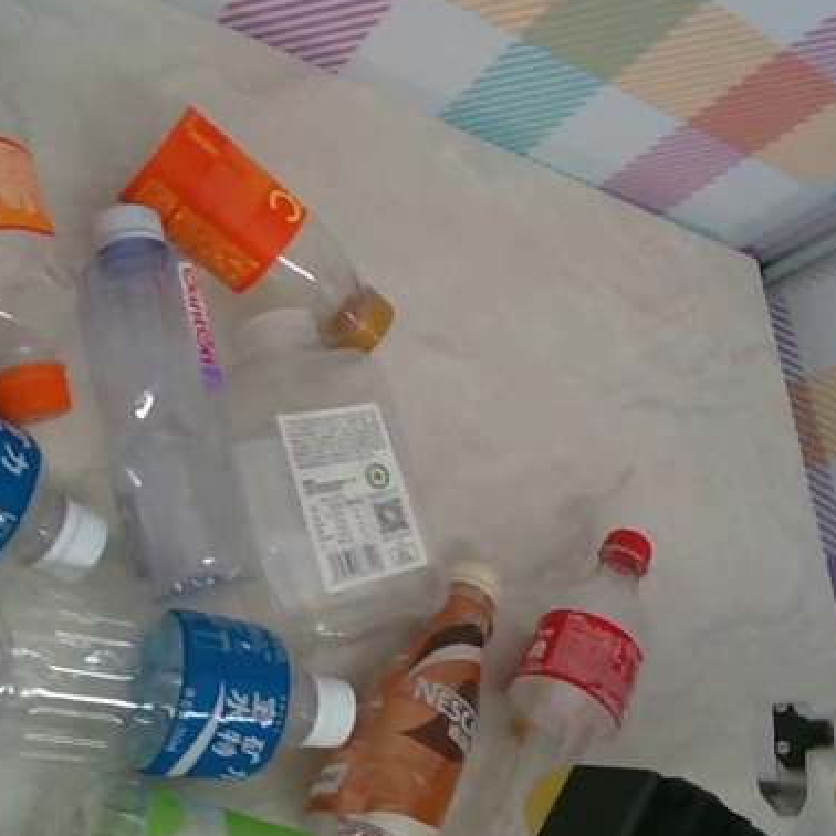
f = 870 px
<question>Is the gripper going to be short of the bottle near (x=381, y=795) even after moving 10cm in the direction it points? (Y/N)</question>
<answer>Y</answer>
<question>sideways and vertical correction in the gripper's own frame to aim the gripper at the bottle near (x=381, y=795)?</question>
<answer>left: 0.7cm, down: 21.7cm</answer>
